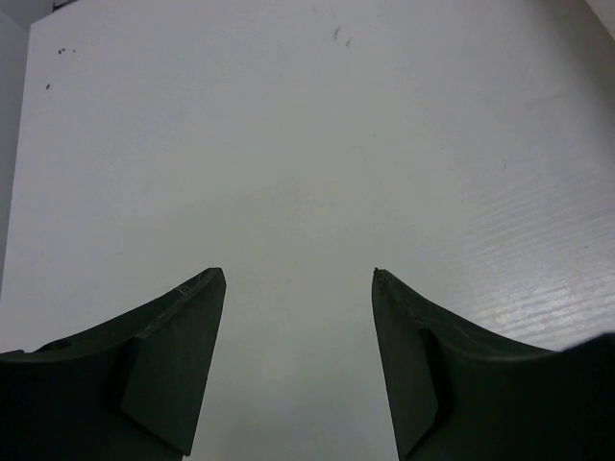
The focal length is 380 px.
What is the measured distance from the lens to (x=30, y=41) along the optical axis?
452 millimetres

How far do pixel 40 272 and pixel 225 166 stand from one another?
0.624 ft

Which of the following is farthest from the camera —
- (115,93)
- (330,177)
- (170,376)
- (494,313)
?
(115,93)

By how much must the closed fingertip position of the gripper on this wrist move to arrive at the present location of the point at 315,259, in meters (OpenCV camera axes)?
(0.010, 0.001, 0.107)

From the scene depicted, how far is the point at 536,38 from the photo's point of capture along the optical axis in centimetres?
26.1

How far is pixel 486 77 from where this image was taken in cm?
26.2

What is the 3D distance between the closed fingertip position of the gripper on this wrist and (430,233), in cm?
12.3

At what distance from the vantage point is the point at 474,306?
0.714ft

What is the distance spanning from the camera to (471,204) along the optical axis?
23.7 centimetres

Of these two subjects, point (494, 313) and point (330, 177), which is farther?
point (330, 177)

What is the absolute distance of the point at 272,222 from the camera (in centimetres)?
27.5

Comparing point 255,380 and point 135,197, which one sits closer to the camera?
point 255,380

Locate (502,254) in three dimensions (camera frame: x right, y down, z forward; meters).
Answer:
(0.113, 0.014, 0.222)

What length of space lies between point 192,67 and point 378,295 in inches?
12.25

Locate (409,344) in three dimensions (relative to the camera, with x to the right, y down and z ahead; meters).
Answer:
(0.025, 0.028, 0.094)

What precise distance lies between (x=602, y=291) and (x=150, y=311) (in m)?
0.225

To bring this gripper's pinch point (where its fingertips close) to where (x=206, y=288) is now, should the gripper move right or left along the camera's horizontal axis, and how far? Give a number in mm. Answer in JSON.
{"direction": "left", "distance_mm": 29}

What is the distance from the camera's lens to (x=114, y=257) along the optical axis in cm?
30.7

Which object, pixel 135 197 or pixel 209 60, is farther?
pixel 209 60

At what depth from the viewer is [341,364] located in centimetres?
22.9

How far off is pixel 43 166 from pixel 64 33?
7.15 inches

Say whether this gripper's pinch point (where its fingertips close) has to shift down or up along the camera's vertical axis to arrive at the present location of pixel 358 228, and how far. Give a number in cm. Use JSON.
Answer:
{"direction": "up", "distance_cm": 2.0}

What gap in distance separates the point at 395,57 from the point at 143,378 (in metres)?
0.286

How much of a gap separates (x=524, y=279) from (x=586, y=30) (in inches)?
7.05

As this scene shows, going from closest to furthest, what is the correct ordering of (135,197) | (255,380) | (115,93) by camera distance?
(255,380)
(135,197)
(115,93)

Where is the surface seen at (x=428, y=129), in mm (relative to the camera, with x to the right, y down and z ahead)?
(82, -71, 263)

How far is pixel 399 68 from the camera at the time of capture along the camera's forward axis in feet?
0.938
